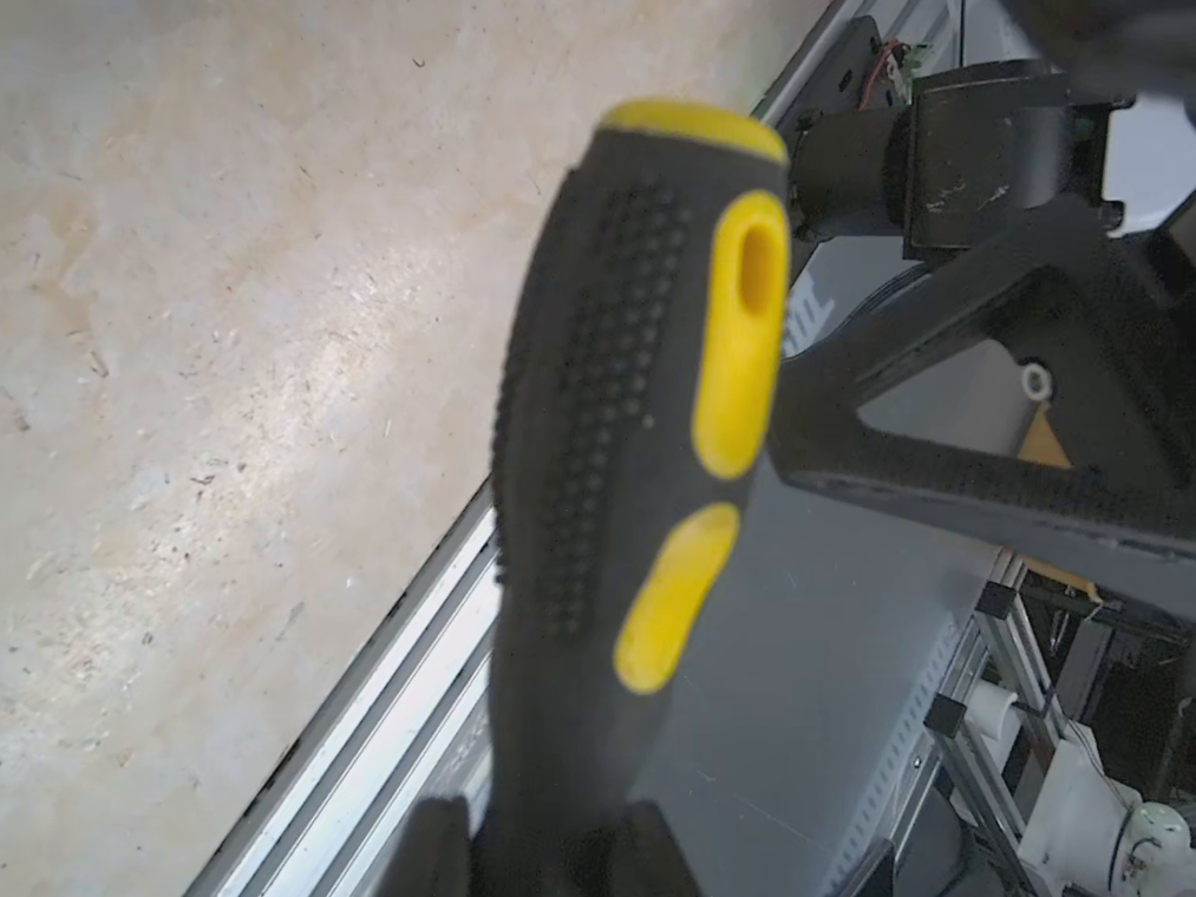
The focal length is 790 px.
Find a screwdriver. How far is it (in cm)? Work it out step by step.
Location: (645, 345)
Opposite edges: (497, 524), (720, 569)
Size in pixels = √((720 - 497)² + (569 - 524)²) = 227 px
Physical size ≈ 2.0 cm
Depth = focal length × physical size / size in pixels = 790 × 2.0 / 227 = 7.0 cm
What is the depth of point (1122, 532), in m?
0.11
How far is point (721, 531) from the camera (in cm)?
7.0
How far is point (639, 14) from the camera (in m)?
0.37
